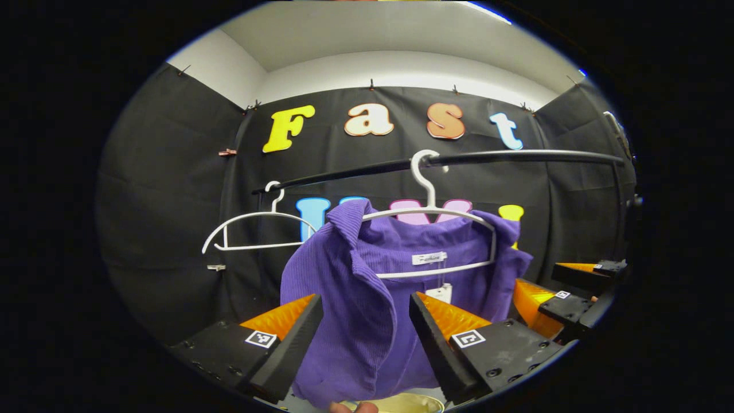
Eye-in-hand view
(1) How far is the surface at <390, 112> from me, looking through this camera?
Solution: about 82.4 cm
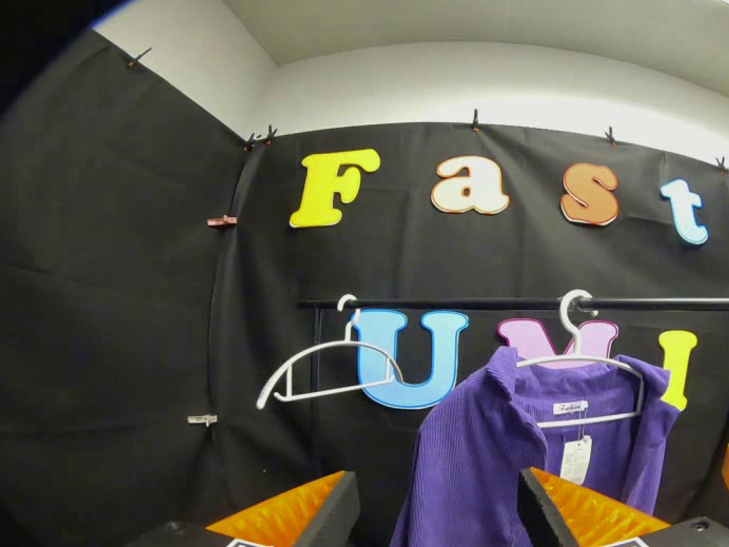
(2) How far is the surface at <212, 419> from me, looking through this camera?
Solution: about 99.5 cm
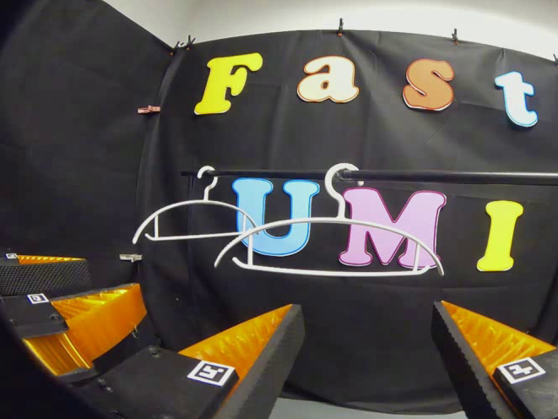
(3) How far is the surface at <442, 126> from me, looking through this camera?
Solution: about 77.4 cm
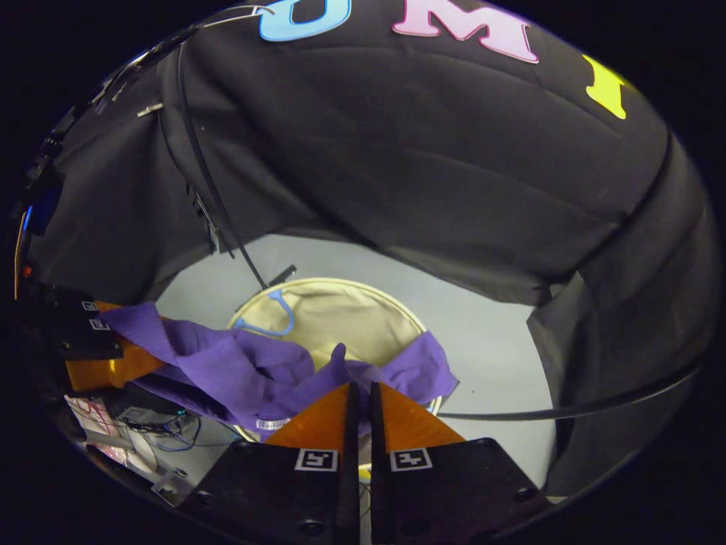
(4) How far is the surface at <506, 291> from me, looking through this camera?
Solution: about 93.2 cm
